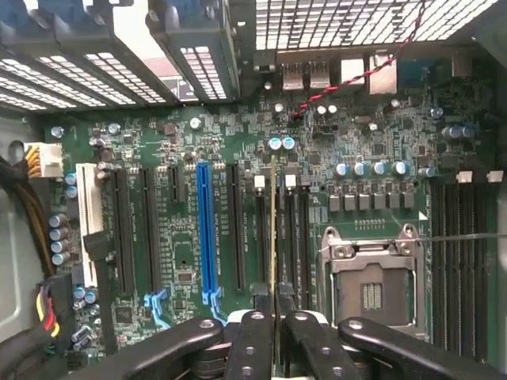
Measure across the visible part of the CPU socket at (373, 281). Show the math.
Actual span ≈ 7.6 cm
Endpoints: (318, 283), (424, 281)
Span in pixels = √((424 − 318)² + (283 − 281)²) = 106 px
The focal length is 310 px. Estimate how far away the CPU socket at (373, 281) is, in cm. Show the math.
Distance = focal length × actual span / span in pixels = 310 × 7.6 / 106 = 22.2 cm
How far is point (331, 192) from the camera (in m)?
0.220
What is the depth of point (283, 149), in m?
0.219
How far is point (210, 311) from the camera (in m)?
0.226
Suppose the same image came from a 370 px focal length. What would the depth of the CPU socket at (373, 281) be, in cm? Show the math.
Distance = focal length × actual span / span in pixels = 370 × 7.6 / 106 = 26.5 cm
